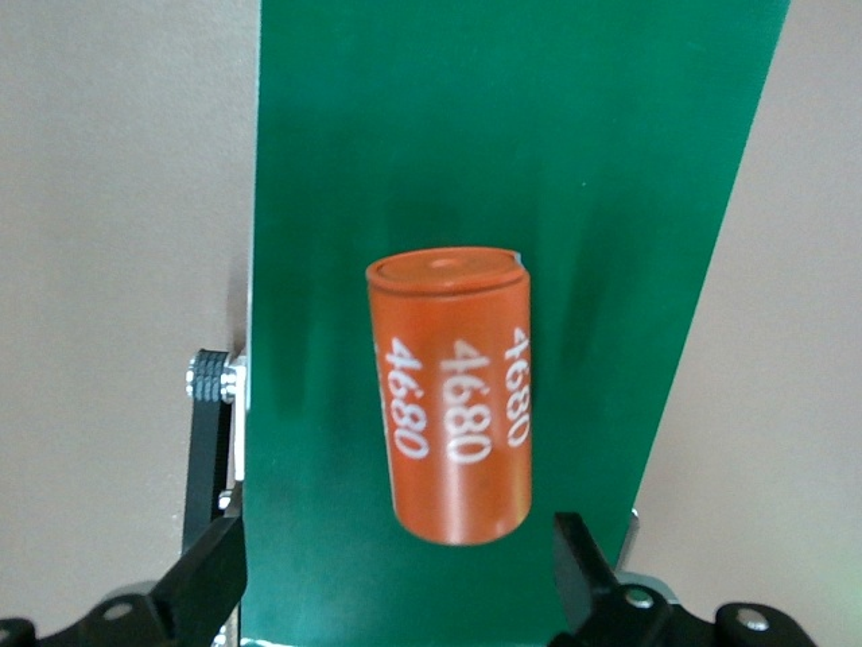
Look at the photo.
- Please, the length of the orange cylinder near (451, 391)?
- Probably 3.4 inches.
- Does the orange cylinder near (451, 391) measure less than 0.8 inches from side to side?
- Nope.
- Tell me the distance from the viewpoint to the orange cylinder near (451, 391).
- Looks like 5.3 inches.
